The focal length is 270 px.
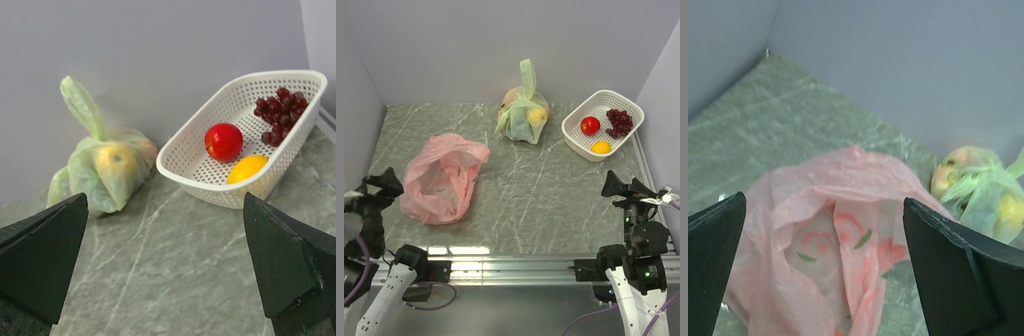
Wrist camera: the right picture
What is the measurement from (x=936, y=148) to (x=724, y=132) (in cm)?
56.7

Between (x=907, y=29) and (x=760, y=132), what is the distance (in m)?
0.392

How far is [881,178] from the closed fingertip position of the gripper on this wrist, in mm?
284

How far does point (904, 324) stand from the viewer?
47.9 centimetres

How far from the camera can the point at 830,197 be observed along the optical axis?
1.253 ft

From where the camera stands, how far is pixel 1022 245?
0.777m

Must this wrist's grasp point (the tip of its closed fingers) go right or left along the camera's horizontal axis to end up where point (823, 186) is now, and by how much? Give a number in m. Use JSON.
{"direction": "left", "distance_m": 0.027}

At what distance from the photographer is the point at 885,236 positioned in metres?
0.491

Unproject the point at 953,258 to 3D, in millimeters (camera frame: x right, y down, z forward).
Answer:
(31, 29, 90)

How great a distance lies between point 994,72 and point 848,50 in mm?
340

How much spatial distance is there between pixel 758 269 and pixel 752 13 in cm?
49.3

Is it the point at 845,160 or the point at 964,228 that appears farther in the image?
the point at 845,160

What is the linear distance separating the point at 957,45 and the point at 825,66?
32.1cm

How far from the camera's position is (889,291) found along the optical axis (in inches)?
19.75

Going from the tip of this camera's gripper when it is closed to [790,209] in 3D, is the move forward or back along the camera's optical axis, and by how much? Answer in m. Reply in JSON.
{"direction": "forward", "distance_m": 0.185}

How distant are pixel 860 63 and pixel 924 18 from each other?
177 mm

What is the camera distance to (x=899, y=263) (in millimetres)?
546

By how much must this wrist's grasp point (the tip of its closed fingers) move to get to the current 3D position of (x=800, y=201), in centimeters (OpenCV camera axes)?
(-5.4, 2.4, 19.8)

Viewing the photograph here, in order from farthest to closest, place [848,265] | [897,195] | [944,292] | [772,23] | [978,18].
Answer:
[772,23]
[978,18]
[848,265]
[897,195]
[944,292]

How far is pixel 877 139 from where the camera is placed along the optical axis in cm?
72.7

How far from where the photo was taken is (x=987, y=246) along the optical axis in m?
0.087

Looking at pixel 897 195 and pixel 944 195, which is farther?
pixel 944 195

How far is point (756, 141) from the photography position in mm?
534

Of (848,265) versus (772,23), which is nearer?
(848,265)

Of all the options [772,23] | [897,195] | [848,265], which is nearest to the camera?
[897,195]

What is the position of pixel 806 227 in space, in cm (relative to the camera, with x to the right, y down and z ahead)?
(-8.9, 10.7, 48.8)

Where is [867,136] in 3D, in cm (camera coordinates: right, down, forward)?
(2.9, -8.0, 71.2)
